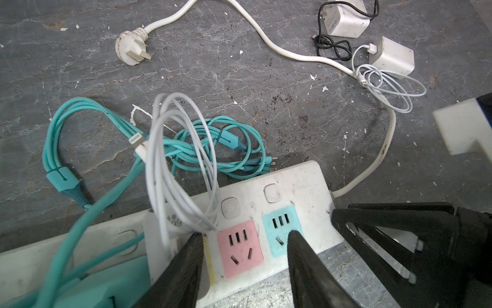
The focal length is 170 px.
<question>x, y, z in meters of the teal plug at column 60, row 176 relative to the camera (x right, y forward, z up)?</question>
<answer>-0.166, 0.154, -0.026</answer>
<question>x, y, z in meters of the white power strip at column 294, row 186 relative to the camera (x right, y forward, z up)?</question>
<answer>0.048, 0.171, -0.038</answer>
